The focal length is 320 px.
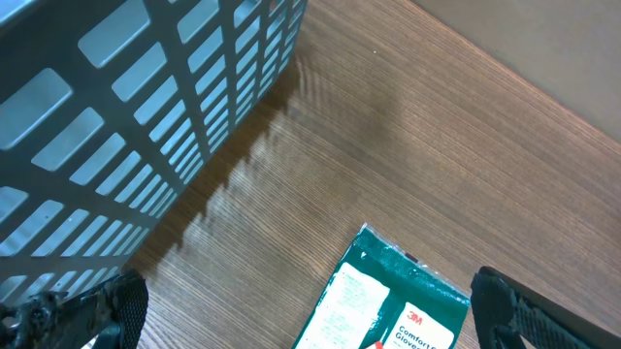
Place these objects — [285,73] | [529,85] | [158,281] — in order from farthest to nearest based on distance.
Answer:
[529,85]
[285,73]
[158,281]

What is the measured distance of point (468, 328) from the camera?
0.324 meters

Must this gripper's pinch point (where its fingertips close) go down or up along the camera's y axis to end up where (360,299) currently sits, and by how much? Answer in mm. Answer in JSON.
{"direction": "down", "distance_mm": 87}

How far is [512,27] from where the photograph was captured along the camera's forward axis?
39.5 centimetres

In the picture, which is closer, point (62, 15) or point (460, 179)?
point (62, 15)

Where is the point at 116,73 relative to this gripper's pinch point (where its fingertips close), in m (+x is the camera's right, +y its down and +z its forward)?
(-0.072, -0.072, 0.022)

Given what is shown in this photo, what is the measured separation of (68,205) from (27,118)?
0.059 meters

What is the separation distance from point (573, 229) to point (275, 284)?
0.359 metres

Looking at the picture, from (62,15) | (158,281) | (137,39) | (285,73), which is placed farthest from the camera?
(285,73)

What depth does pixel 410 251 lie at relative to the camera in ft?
1.118

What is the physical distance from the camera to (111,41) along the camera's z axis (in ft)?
0.348

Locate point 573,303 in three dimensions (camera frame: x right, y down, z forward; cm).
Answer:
(29.1, 14.2, 34.5)

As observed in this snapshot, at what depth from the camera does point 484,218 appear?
14.32 inches

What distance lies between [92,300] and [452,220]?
356 millimetres

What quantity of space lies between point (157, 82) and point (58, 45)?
2.13 inches

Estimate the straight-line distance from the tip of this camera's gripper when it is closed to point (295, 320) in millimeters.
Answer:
235

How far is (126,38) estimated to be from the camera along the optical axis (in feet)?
0.366

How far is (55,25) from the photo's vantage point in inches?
3.41

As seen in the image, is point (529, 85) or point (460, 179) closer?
point (460, 179)

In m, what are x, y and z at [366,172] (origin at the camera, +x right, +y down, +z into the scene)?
(0.063, -0.004, 0.363)

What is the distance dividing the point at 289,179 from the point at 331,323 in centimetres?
15.1

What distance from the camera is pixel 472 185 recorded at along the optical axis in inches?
14.75

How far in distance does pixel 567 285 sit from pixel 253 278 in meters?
0.348

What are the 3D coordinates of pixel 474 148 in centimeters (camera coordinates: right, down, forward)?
(20.5, -3.3, 39.1)

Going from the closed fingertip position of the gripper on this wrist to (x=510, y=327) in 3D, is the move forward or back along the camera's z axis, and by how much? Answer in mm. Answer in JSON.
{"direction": "back", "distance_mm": 21}

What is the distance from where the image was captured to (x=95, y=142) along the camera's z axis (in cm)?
13.1

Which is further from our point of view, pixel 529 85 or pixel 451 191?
pixel 529 85
